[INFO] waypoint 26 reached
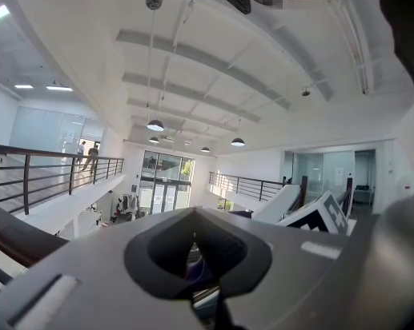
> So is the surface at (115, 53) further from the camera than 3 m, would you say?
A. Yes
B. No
B. No
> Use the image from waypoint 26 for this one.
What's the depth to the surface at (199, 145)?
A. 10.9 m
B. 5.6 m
B. 5.6 m
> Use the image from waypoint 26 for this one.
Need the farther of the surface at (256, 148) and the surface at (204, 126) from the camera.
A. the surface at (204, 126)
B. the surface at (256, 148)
A. the surface at (204, 126)
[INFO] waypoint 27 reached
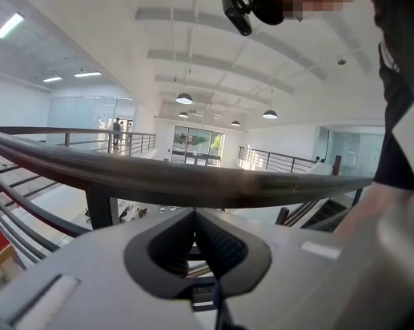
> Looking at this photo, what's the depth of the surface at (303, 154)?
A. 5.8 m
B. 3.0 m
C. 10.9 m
B. 3.0 m
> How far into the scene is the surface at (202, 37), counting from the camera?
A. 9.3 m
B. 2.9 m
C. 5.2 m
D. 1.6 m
D. 1.6 m
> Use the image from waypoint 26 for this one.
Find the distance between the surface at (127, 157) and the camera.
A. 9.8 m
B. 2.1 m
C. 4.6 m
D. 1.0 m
C. 4.6 m
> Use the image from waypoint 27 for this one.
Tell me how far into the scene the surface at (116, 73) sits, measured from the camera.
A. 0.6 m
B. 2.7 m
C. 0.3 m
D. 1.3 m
D. 1.3 m
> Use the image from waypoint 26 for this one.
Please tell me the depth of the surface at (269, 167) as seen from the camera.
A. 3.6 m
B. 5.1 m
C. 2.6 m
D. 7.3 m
A. 3.6 m
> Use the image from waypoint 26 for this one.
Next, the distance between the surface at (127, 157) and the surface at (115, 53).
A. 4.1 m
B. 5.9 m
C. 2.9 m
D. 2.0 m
A. 4.1 m
